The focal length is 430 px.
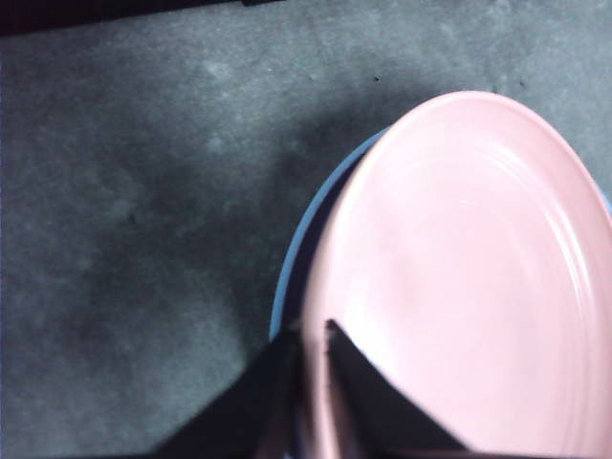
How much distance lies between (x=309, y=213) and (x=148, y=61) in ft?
0.279

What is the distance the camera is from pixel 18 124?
0.483 feet

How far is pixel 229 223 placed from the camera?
0.557ft

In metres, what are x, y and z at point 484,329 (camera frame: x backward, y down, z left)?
(-0.209, 0.048, -0.082)

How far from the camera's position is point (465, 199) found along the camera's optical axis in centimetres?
20.9

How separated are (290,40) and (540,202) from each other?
0.148 metres

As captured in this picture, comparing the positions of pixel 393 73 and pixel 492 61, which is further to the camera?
pixel 492 61

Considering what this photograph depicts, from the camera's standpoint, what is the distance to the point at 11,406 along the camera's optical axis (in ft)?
0.444

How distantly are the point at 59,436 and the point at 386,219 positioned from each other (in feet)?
0.462

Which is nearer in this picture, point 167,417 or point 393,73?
point 167,417

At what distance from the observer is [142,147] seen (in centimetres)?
16.2

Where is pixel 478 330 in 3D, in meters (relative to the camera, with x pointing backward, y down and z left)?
(-0.207, 0.048, -0.078)

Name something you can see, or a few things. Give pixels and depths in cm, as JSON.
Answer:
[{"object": "pink plate", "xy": [459, 277], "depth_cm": 20.6}]

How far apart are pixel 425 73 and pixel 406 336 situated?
12.9cm

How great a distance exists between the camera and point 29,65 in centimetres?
15.1

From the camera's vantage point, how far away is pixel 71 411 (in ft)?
0.464

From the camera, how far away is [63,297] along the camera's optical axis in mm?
145

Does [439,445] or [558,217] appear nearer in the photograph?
[439,445]
